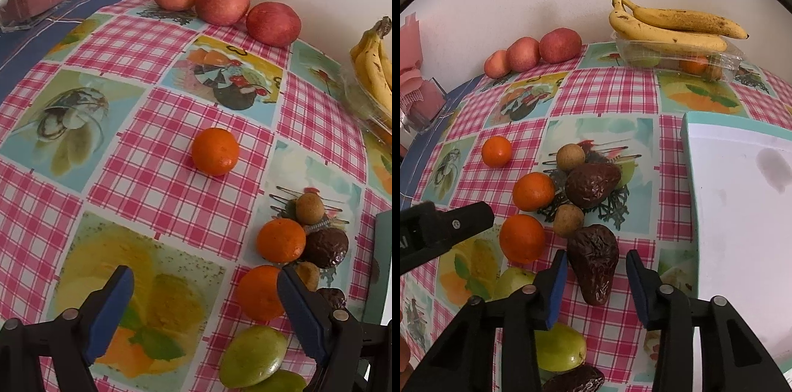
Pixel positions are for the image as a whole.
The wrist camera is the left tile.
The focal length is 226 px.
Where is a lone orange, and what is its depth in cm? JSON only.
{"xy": [215, 151], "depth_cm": 15.2}
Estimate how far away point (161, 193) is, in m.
0.17
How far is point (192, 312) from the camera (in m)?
0.15
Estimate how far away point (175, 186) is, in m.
0.17
